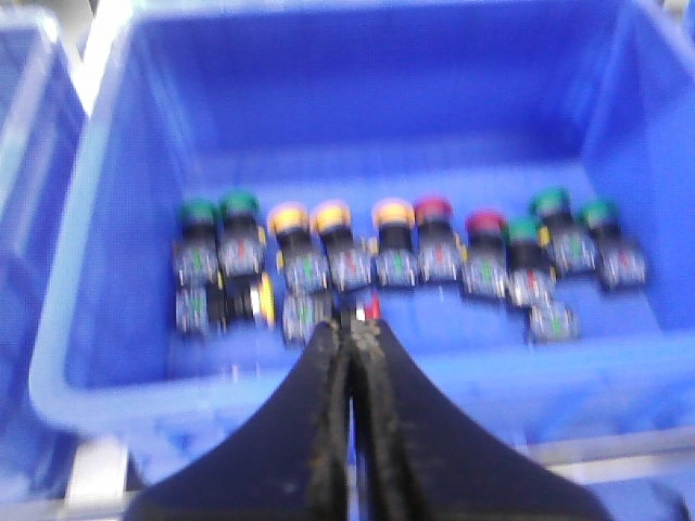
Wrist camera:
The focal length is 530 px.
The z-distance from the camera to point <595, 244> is 453mm.
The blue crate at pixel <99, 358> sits 294mm from the camera.
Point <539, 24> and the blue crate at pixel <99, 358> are 425mm apart.
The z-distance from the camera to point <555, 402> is 307mm.
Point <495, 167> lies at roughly 541mm from the camera.
